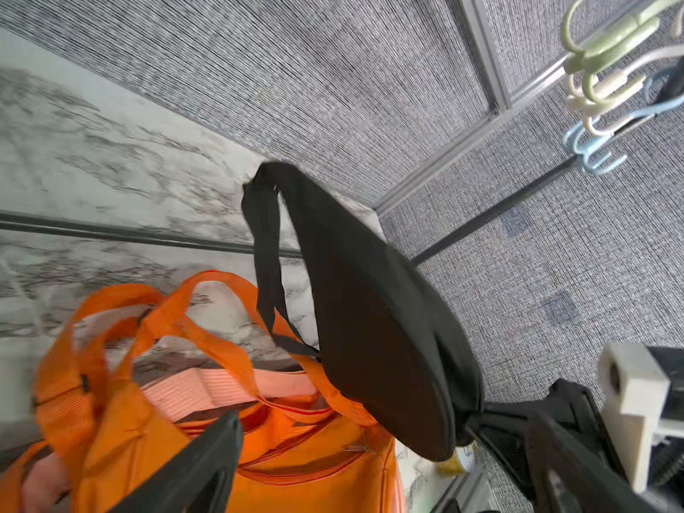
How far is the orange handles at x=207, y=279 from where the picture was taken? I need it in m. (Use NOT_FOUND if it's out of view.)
0.387 m

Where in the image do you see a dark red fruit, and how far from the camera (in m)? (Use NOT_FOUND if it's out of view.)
NOT_FOUND

